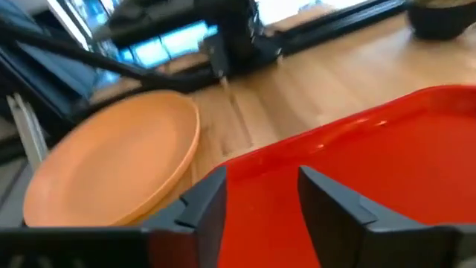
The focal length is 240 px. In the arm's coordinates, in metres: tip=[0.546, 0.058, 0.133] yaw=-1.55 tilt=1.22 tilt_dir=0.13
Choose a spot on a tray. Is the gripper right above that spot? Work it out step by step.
Tray: at (396, 151)
Going straight down, the gripper lands: below the picture
Offset right in the picture ≈ 0.119 m
Offset up in the picture ≈ 0.108 m
Picture right, in the arm's axes = (cos(yaw), sin(yaw)) = (cos(-1.55), sin(-1.55)) = (0.021, -1.000)
Picture up, in the arm's axes = (-sin(yaw), cos(yaw)) = (1.000, 0.021)
Move = offset right × picture right + offset up × picture up = 0.119 × (0.021, -1.000) + 0.108 × (1.000, 0.021) = (0.110, -0.117) m
Target = tip + move = (0.546, 0.058) + (0.110, -0.117) = (0.656, -0.059) m
Distance to move = √(0.110² + (-0.117)²) = 0.161 m
Lined up (within 0.02 m)? 0.161 ≥ 0.02, so no
